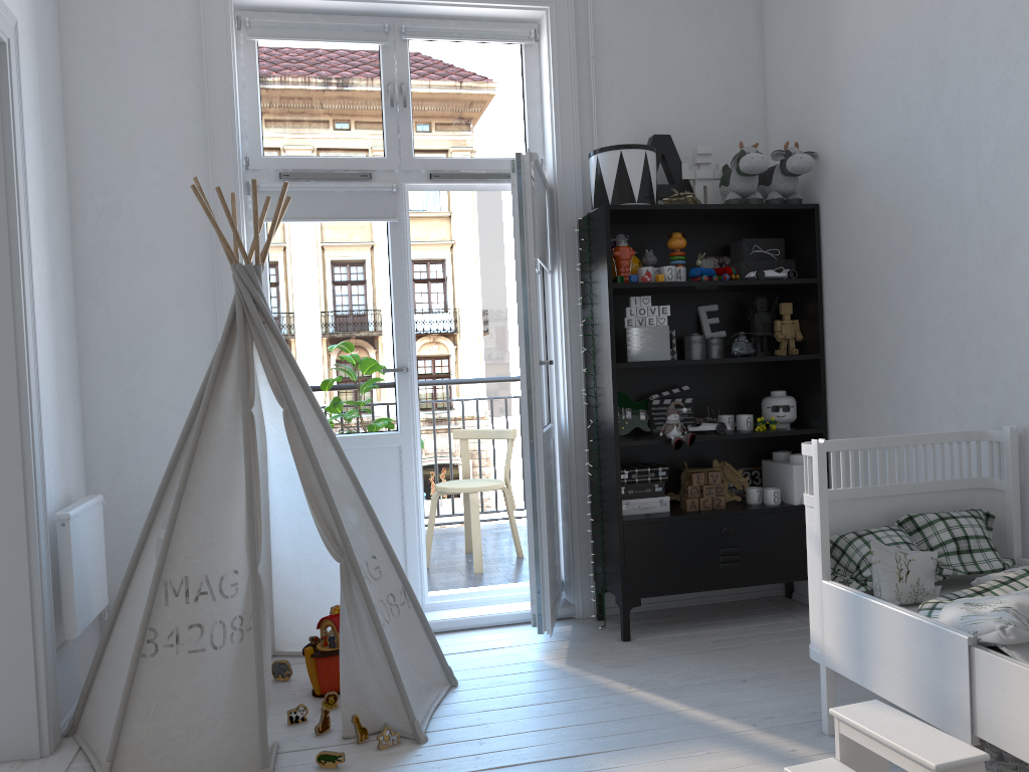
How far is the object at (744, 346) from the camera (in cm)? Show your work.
Endpoints: (706, 342), (773, 337)
Actual size: about 27.9 cm
Size in the image = sqrt((773 - 706)^2 + (342 - 337)^2) = 67 px
Focal length: about 890 px
Distance from the camera = focal length * actual size / size in the image = 890 * 27.9 / 67 = 370.6 cm
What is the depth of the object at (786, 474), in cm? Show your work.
Endpoints: (783, 450), (783, 502)
Actual size: about 21.8 cm
Size in the image = 502 - 450 = 52 px
Distance from the camera = focal length * actual size / size in the image = 890 * 21.8 / 52 = 373.1 cm
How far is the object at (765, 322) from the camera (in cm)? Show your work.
Endpoints: (765, 296), (758, 356)
Actual size: about 25.1 cm
Size in the image = sqrt((765 - 758)^2 + (356 - 296)^2) = 60 px
Distance from the camera = focal length * actual size / size in the image = 890 * 25.1 / 60 = 372.3 cm
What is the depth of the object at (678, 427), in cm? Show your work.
Endpoints: (672, 401), (690, 445)
Actual size: about 18.4 cm
Size in the image = sqrt((690 - 672)^2 + (445 - 401)^2) = 48 px
Distance from the camera = focal length * actual size / size in the image = 890 * 18.4 / 48 = 341.2 cm
